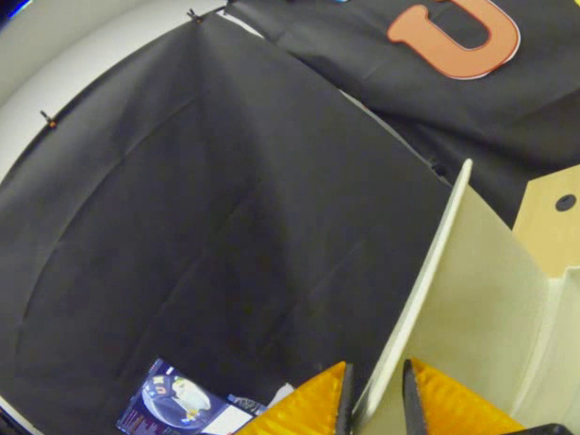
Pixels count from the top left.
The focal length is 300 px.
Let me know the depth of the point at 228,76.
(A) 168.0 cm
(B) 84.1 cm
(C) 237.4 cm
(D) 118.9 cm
B
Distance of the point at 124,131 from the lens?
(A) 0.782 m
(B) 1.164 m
A
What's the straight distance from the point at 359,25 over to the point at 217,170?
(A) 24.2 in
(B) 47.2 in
A
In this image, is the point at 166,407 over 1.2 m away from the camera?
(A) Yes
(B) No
B
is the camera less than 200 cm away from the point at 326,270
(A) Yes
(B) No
A
